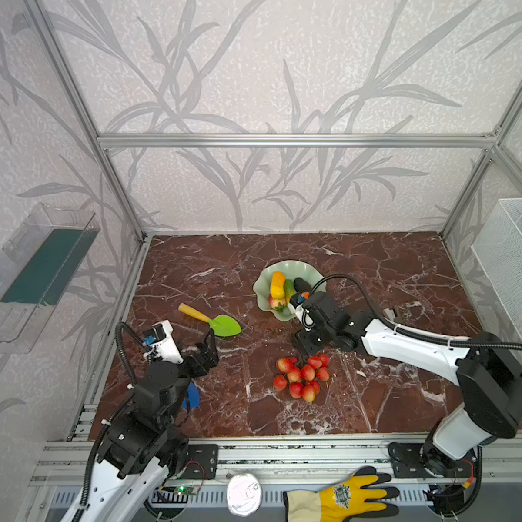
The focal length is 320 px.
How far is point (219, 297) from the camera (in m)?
1.05
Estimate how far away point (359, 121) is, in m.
0.95
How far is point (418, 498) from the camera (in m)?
0.72
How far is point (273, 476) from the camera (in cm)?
74.9
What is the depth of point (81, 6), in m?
0.72
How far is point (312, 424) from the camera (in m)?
0.81
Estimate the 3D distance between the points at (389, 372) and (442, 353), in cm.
44.4
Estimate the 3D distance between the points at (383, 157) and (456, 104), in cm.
23.7
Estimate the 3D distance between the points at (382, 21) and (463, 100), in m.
0.33
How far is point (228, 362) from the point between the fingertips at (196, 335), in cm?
20.4
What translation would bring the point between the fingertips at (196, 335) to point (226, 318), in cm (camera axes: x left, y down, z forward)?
-3.0, 0.5, 24.5
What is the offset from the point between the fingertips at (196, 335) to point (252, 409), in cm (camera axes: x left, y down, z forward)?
-12.4, 21.3, 8.0
